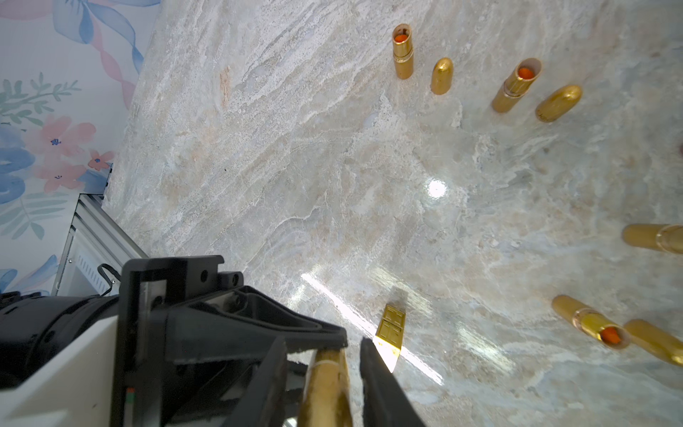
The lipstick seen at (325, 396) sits 0.8in from the gripper's fingertips.
